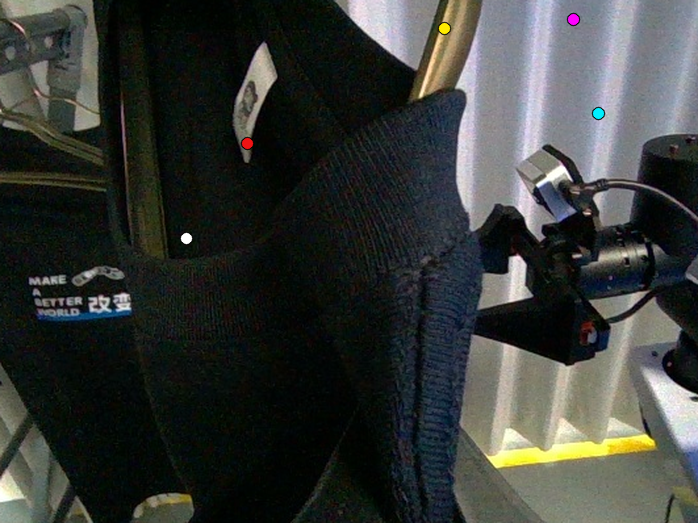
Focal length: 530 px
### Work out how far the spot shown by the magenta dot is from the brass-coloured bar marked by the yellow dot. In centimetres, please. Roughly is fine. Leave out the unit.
96

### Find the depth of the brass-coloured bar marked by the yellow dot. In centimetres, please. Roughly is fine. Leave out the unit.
8

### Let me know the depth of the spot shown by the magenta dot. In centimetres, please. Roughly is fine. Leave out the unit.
89

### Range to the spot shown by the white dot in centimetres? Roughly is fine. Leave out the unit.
16

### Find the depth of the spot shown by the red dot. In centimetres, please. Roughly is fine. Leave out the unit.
16

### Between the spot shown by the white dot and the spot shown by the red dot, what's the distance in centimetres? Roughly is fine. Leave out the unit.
3

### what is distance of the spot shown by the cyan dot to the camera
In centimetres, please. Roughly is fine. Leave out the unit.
97

